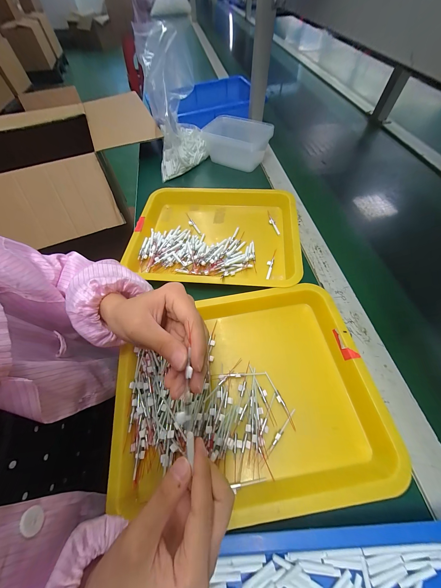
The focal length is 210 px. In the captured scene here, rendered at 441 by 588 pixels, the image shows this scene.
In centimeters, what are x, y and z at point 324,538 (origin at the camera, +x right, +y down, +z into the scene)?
(10.1, 23.8, 20.2)

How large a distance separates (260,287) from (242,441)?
0.219m

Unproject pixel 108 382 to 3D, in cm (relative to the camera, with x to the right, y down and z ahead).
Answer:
(-17.6, 13.8, 32.5)

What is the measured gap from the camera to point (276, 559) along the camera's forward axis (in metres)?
0.209

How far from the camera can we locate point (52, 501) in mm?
202

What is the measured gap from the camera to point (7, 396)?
7.24 inches

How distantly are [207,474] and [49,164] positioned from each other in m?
0.740

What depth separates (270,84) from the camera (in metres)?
1.771

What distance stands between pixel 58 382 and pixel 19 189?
550mm

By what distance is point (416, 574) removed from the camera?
20.0cm

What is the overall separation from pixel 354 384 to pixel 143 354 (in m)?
0.298

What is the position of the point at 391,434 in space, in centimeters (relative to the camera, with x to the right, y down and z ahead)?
(19.4, 16.0, 23.5)

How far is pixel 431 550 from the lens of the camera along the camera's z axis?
0.671ft

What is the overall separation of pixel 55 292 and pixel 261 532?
35.0cm

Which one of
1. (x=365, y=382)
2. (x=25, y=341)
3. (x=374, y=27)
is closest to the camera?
(x=25, y=341)

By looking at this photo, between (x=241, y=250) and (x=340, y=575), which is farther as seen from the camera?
(x=241, y=250)

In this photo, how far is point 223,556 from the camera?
203 mm

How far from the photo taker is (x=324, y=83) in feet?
3.741

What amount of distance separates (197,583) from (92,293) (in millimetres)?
241

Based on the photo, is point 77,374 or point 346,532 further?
point 77,374

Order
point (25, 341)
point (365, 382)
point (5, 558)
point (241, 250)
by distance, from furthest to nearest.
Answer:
1. point (241, 250)
2. point (365, 382)
3. point (25, 341)
4. point (5, 558)

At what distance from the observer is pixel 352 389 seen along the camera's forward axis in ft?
0.903

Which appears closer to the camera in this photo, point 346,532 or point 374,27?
point 346,532
